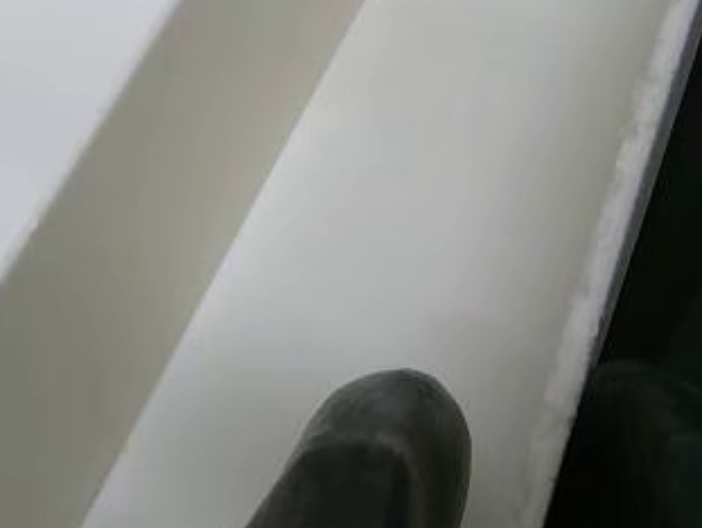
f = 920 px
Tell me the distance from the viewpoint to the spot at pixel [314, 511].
~6.8 centimeters
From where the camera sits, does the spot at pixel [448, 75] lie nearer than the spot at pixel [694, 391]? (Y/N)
N
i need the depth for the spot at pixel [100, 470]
~14.4 centimeters
